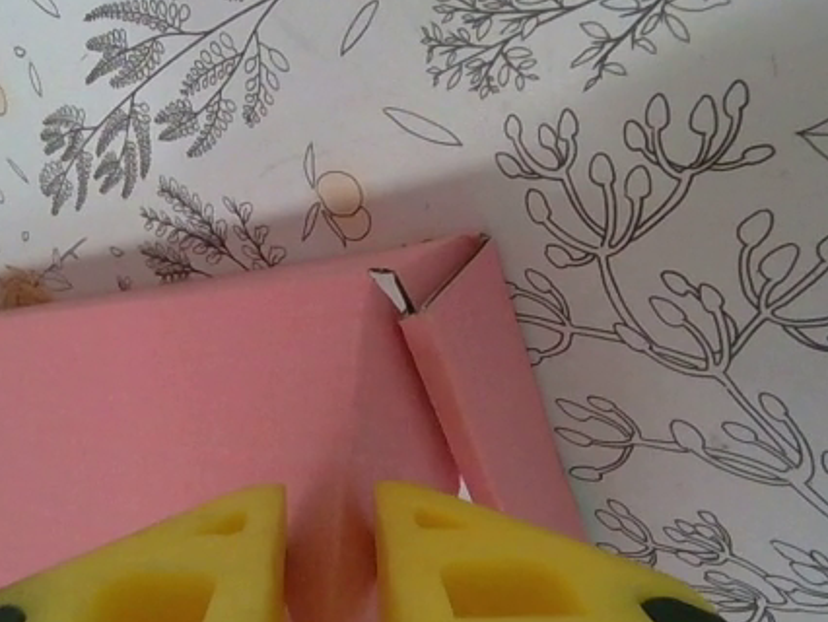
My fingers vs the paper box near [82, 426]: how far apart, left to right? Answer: The arm's lateral step to align the jaws with the paper box near [82, 426] is 43 millimetres to the left.
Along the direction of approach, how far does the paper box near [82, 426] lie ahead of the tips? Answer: Only counting the approach direction, the paper box near [82, 426] is forward of the fingertip plane by 39 millimetres.
